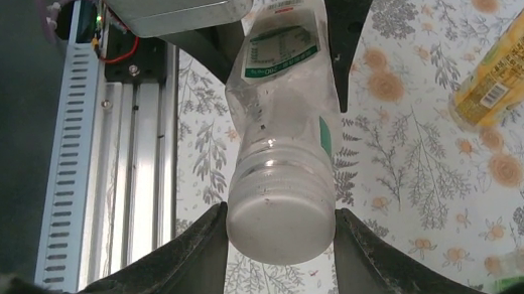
In the pointing direction, the distance still to close between the jaws and the aluminium rail is 182 mm.
The straight-line distance between the gripper tips and the white bottle cap is 15 mm.
The TCP must translate sideways to align with the aluminium rail, by 185 mm to the left.
